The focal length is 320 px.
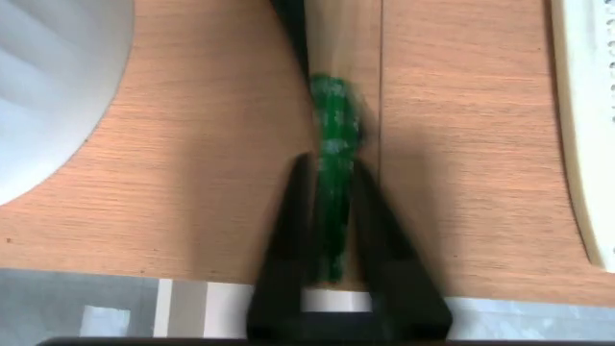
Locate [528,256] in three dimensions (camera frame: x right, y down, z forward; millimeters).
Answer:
(94, 35, 133)

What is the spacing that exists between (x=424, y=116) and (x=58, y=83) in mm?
157

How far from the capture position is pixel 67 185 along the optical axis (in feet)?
0.486

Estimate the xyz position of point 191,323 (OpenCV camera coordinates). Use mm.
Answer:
(-175, 227, 477)

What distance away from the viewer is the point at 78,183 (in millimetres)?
149

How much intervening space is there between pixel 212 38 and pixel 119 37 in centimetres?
4.3

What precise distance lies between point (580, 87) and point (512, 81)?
2.6cm

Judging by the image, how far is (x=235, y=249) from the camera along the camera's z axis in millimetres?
144

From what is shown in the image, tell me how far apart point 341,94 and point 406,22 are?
0.059 m

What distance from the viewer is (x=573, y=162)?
13.2cm

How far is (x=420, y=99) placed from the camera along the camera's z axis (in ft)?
0.493

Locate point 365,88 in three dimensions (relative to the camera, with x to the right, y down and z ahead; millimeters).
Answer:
(28, -41, 150)

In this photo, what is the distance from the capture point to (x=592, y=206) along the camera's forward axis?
129 mm

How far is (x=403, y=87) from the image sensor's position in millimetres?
151

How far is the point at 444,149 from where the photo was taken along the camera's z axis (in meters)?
0.145

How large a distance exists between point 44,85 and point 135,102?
3.9 cm

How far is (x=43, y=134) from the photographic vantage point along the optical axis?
0.128 meters
